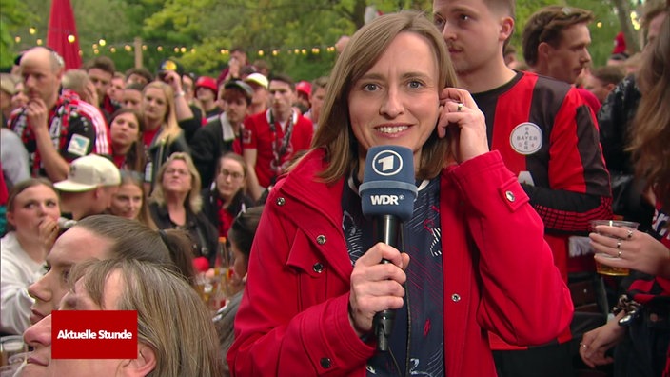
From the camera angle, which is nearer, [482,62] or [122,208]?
[482,62]

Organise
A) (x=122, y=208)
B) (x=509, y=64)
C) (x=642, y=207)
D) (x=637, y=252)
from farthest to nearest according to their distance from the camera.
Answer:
(x=509, y=64)
(x=122, y=208)
(x=642, y=207)
(x=637, y=252)

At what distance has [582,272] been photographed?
3.32 metres

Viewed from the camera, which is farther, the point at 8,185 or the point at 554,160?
the point at 8,185

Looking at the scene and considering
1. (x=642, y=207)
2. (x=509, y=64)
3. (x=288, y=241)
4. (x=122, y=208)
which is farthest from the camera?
(x=509, y=64)

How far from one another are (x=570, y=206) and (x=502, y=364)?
0.63m

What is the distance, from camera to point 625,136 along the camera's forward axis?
419 centimetres

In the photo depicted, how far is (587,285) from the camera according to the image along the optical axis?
3297 mm

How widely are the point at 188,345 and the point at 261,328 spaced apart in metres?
0.20

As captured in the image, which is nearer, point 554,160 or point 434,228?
point 434,228

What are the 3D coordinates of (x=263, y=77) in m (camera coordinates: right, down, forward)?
(-0.96, -1.49, 10.48)

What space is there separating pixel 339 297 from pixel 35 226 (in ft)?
10.9

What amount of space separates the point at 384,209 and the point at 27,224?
3502 millimetres

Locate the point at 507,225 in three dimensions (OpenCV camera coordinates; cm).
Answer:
(44, 9, 200)

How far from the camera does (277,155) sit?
920 cm

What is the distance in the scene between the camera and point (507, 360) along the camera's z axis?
2783mm

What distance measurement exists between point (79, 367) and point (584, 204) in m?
1.88

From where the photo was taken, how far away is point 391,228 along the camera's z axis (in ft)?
6.13

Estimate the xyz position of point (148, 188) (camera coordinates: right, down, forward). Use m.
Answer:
(-1.85, 0.00, 7.77)

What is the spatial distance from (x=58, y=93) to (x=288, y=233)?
4.99 m

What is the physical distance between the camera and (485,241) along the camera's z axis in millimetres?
2025

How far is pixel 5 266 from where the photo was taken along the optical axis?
453 centimetres

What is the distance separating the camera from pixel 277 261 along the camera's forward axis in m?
2.13
